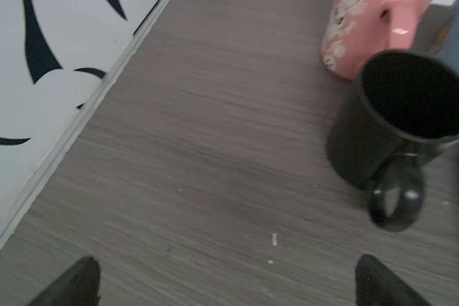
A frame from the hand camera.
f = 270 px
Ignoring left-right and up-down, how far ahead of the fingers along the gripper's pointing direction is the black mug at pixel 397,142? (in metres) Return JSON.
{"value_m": 0.095}
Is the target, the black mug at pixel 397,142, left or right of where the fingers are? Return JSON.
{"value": "right"}
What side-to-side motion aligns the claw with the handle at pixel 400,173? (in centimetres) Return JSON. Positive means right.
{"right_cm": 12.3}
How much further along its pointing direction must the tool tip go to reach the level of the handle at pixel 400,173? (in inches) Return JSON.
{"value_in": 3.4}
